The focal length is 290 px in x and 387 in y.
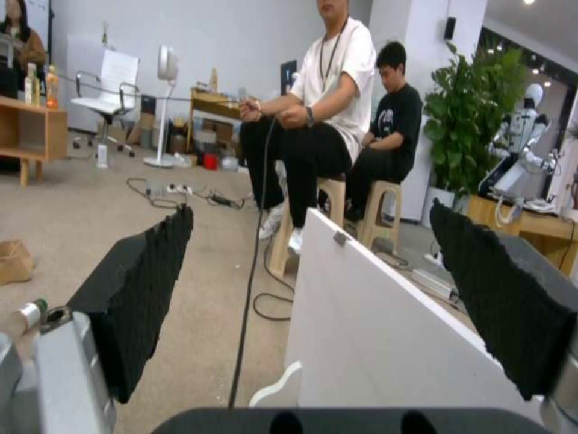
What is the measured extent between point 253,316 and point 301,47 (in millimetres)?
4700

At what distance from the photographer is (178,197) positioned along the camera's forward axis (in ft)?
7.724

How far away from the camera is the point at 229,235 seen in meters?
1.861

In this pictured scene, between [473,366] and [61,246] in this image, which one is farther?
[61,246]

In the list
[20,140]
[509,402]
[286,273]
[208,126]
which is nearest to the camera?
[509,402]

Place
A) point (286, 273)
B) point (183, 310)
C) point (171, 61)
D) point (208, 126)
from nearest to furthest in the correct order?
1. point (183, 310)
2. point (286, 273)
3. point (171, 61)
4. point (208, 126)

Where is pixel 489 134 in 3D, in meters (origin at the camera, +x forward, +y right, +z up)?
(3.596, 2.415, 0.738)

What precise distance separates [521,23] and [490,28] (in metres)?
0.487

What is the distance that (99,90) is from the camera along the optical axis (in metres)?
3.318

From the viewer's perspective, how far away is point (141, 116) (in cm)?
409.9

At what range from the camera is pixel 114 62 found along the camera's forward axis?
3.419 meters

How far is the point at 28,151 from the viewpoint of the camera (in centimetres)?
186.8

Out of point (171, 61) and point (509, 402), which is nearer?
point (509, 402)

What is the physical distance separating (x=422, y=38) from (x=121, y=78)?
3.711m

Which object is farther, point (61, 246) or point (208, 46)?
point (208, 46)

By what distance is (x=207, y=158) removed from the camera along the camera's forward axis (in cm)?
373.8

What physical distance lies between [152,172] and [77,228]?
1520 mm

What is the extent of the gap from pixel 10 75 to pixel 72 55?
2.688 m

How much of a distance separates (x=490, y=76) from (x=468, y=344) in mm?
4179

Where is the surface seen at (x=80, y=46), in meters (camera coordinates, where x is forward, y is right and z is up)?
(4.090, -2.981, 1.773)

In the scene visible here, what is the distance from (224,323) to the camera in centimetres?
106.2

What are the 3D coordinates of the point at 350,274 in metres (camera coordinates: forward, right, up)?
(0.625, 0.125, -0.096)

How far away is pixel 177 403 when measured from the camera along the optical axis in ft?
2.402
